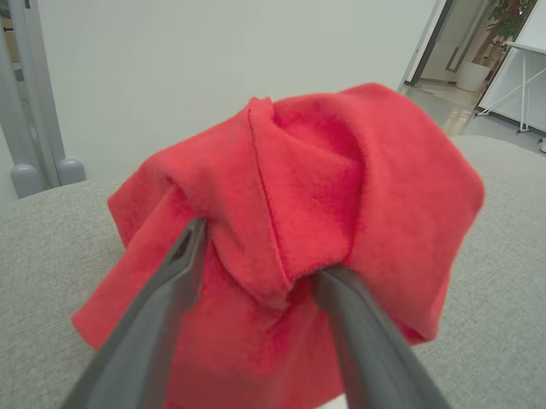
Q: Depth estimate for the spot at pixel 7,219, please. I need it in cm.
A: 18.4
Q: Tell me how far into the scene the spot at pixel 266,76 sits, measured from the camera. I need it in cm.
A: 57.9
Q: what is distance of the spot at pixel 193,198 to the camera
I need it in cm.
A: 9.8
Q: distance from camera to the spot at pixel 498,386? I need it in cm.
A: 14.2
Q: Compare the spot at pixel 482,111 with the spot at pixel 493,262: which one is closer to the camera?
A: spot at pixel 493,262
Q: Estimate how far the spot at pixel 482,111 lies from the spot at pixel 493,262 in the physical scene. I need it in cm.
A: 334.8
